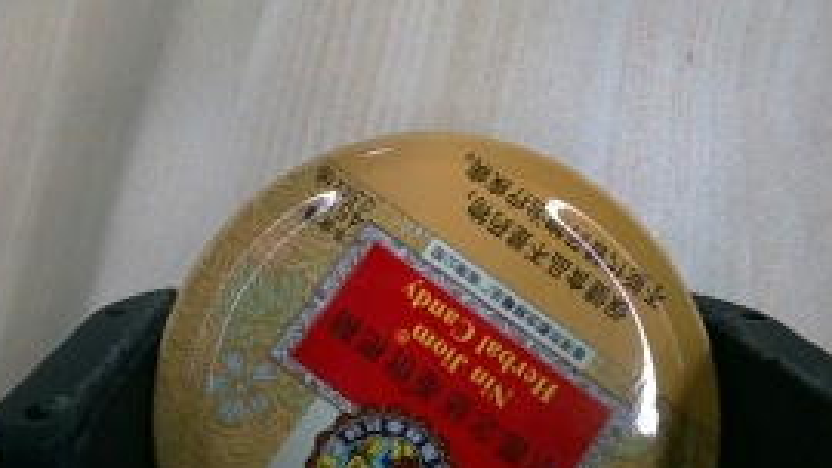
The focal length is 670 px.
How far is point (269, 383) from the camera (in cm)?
8.1
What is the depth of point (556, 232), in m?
0.08
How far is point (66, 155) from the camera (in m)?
0.11
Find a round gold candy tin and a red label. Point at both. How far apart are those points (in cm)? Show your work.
Round gold candy tin: at (439, 392), depth ≈ 8.4 cm
Red label: at (405, 352), depth ≈ 8.5 cm
Offset across the image ≈ 0.7 cm
Depth offset = 8.5 − 8.4 = 0.1 cm
Total distance = √(offset across the image² + depth offset²) = √(0.7² + 0.1²) = 0.7 cm
